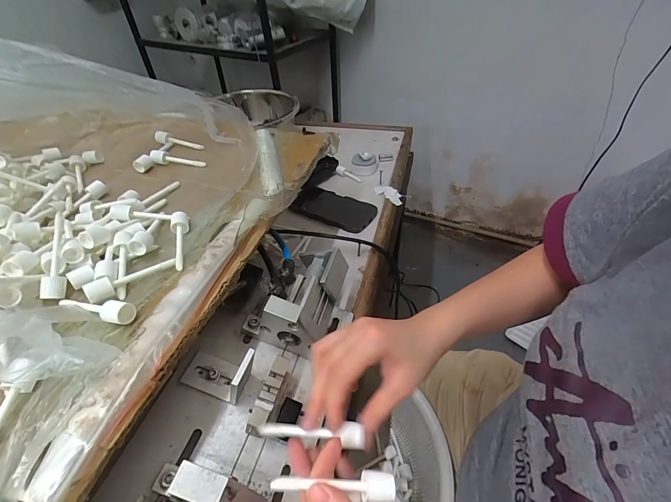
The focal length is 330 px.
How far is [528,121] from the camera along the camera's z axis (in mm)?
1165

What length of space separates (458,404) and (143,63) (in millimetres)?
1674

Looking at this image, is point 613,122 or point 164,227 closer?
point 164,227

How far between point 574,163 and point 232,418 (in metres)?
1.410

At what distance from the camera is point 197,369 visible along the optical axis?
0.338 m

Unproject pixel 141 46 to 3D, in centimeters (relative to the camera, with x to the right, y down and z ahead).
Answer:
(-82.4, -86.9, 138.4)

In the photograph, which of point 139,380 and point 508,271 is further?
point 508,271

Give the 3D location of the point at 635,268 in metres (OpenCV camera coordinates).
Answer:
(0.198, 0.011, 0.216)

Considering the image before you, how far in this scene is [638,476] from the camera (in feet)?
0.550

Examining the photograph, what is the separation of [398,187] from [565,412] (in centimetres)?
54.3

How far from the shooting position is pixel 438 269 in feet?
5.067

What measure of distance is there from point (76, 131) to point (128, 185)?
0.205m

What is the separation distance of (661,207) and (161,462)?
426 mm

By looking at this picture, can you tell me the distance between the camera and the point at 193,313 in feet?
0.933

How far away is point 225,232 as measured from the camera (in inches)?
13.63

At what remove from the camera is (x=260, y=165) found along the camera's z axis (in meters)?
0.452

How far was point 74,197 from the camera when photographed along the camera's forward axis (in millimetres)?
446

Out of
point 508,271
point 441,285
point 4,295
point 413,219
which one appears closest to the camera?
point 4,295

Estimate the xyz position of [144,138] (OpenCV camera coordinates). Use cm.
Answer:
(-31.9, -18.8, 54.3)

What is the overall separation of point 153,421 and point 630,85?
129.0cm

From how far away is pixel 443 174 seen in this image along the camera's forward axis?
1544mm

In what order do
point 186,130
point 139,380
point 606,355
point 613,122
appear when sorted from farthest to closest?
point 613,122 → point 186,130 → point 139,380 → point 606,355

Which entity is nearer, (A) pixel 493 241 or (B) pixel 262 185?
(B) pixel 262 185
